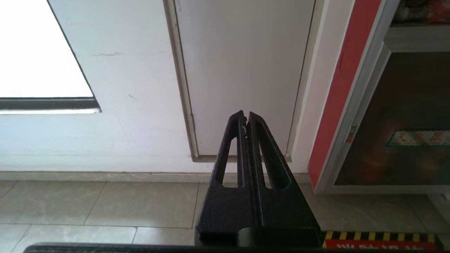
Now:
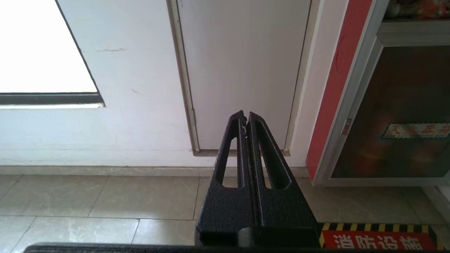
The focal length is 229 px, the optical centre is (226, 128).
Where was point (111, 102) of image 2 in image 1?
[107, 107]
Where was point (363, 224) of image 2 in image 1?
[367, 233]
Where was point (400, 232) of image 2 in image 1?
[405, 241]
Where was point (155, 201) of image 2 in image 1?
[153, 209]
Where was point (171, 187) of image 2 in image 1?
[169, 193]
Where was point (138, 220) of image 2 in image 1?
[136, 228]
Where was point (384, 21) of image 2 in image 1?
[392, 25]
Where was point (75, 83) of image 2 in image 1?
[70, 88]
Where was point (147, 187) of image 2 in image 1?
[145, 194]
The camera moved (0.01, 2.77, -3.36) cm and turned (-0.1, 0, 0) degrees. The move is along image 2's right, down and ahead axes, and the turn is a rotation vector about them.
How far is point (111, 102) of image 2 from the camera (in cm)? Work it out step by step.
Same point in image 1: (107, 107)
Lens distortion: small
With the camera's turn undone = (107, 107) rotated by (0.1, 0, 0) degrees = (107, 107)
Shift in y = 107 - 102 = 5 px, too small to triangulate
Depth by eye ≈ 111.6 cm
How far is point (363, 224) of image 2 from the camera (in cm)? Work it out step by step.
Same point in image 1: (367, 233)
Lens distortion: small
With the camera's turn undone = (367, 233) rotated by (0.1, 0, 0) degrees = (367, 233)
Shift in y = 233 - 224 = 9 px, too small to triangulate
Depth by eye ≈ 115.3 cm
